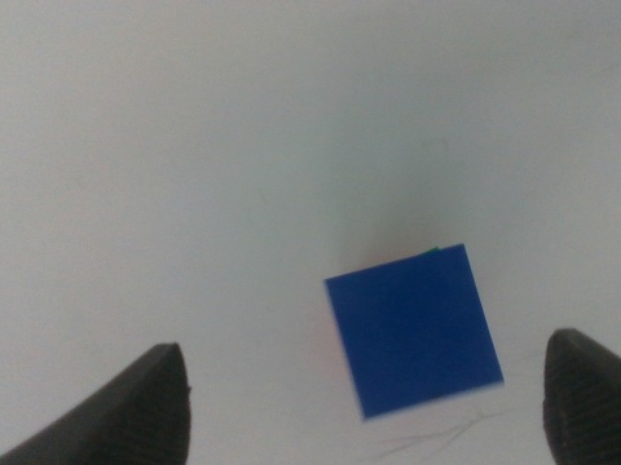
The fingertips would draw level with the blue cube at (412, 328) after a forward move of 8 centimeters.
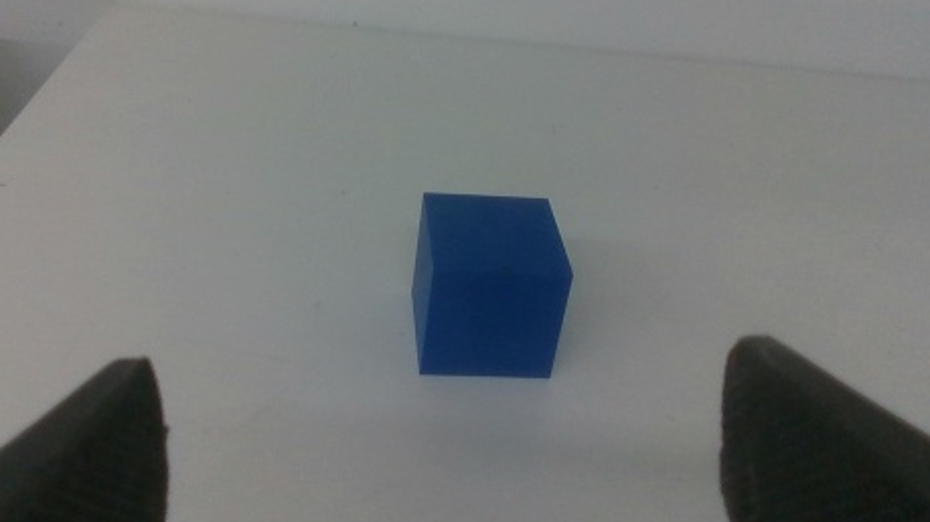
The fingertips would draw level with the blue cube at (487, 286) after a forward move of 18 centimeters.
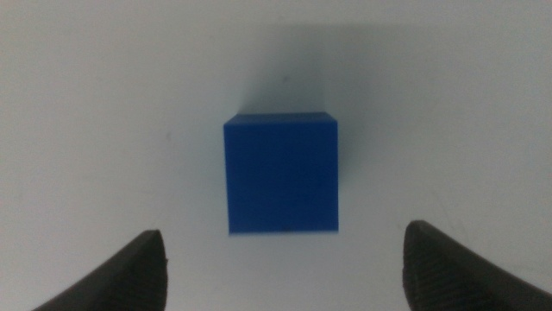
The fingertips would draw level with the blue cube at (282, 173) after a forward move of 6 centimeters.
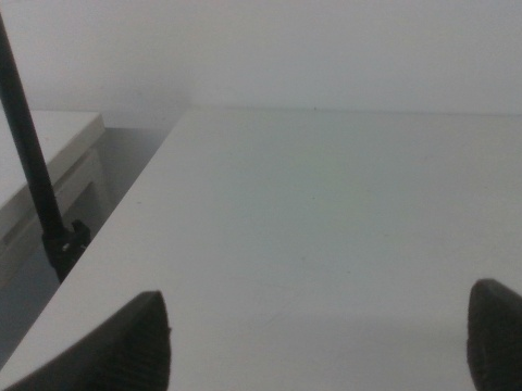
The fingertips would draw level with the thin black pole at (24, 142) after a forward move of 32 centimeters.
